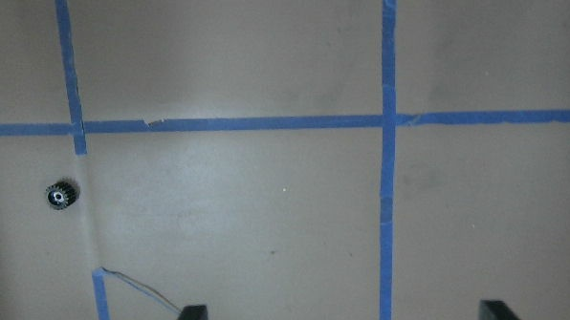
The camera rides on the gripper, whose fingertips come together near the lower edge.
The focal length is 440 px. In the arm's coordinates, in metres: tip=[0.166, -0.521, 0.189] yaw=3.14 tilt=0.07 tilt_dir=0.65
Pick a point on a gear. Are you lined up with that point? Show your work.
Gear: at (60, 193)
Where the gripper would land: (338, 186)
Gap right in the image: about -0.226 m
Gap up in the image: about -0.002 m
Image right, in the arm's axes = (cos(yaw), sin(yaw)) = (cos(3.14), sin(3.14)) = (-1.000, 0.002)
Image up, in the arm's axes = (-sin(yaw), cos(yaw)) = (-0.002, -1.000)
Move = gap right * image right + gap up * image up = -0.226 * (-1.000, 0.002) + (-0.002) * (-0.002, -1.000) = (0.226, 0.002) m
New position = tip + move = (0.166, -0.521) + (0.226, 0.002) = (0.392, -0.519) m
Distance to move = sqrt(0.226^2 + 0.002^2) = 0.226 m
Lined up (within 0.02 m)? 0.226 >= 0.02, so no
